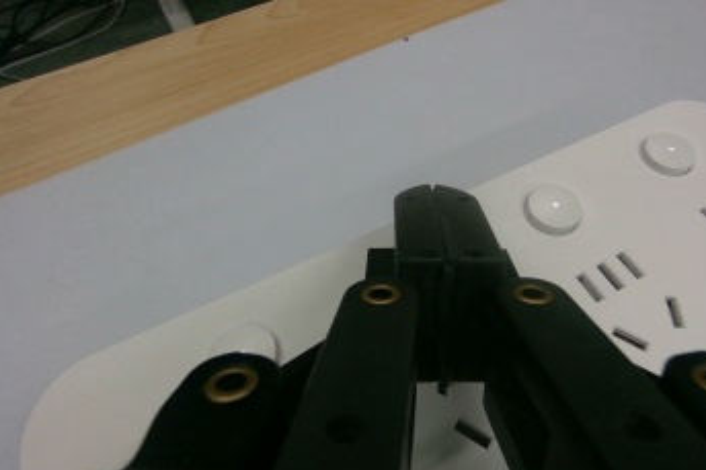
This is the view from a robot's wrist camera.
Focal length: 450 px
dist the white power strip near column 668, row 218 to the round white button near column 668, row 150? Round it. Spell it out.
two centimetres
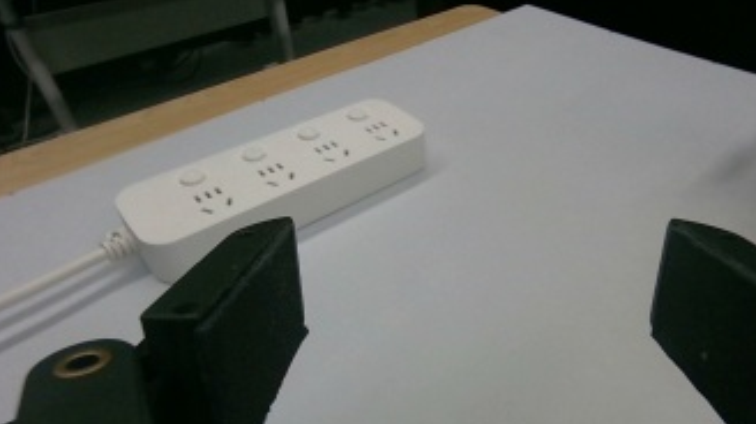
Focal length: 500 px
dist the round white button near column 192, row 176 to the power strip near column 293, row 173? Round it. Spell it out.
six centimetres
